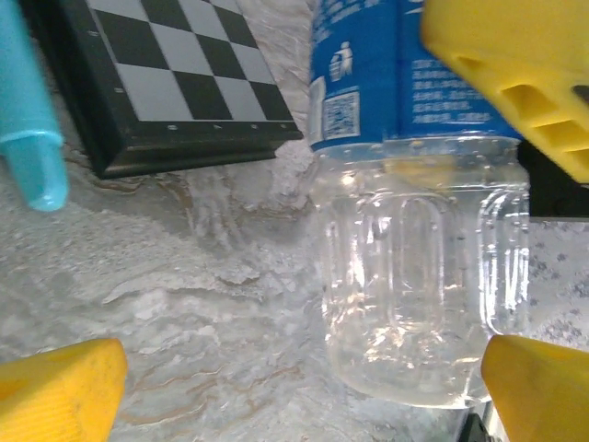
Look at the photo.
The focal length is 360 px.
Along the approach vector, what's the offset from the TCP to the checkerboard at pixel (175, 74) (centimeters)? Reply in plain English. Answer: About 20.4 cm along the axis.
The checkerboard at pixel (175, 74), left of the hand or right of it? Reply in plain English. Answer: Left for the checkerboard at pixel (175, 74).
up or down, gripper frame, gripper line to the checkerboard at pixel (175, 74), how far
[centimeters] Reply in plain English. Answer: That's 5.6 cm up, gripper frame.
